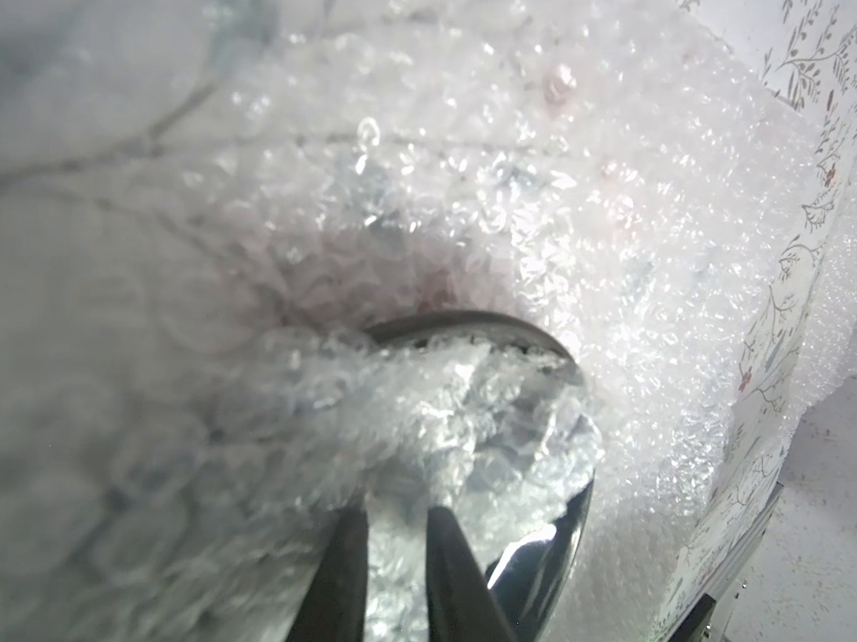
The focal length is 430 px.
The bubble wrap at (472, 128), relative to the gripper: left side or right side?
right
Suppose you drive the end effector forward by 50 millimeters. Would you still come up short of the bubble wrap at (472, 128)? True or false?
false
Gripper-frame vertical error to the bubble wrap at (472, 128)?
77 millimeters up
